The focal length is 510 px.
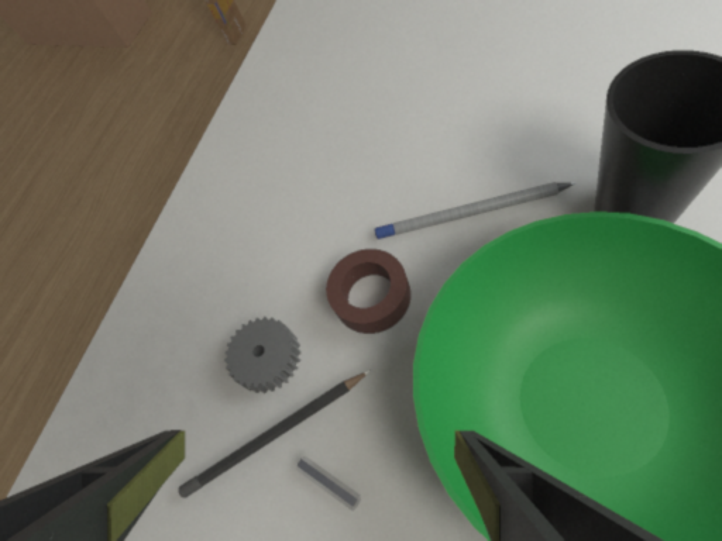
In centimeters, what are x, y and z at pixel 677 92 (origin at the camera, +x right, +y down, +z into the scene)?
(16.8, -9.4, 26.8)

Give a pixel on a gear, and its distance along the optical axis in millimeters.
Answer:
[262,355], 318 millimeters

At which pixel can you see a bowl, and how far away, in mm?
[585, 365], 282 mm

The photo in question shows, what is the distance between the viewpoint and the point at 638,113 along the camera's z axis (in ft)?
0.925

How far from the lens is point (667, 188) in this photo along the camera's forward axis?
0.253m

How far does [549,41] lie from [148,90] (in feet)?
5.887

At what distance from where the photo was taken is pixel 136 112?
71.74 inches

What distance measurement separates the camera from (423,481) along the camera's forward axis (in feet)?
0.909

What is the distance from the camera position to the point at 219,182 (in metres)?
0.416

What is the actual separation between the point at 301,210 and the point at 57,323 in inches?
53.88

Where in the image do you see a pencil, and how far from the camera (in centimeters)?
[268,436], 30.1 centimeters

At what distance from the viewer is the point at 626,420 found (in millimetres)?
265

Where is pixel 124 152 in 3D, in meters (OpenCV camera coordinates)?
(-0.808, -0.403, 1.733)

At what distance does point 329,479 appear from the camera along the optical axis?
0.922 ft

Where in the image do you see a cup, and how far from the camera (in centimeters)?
(667, 116), 28.1 centimeters

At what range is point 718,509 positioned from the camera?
0.743 feet

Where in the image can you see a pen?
[471,209]

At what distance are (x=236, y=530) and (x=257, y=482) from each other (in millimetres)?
27

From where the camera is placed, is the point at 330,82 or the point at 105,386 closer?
the point at 105,386

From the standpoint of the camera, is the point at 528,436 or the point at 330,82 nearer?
the point at 528,436

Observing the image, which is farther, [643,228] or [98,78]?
[98,78]

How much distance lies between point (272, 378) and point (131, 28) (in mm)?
2171
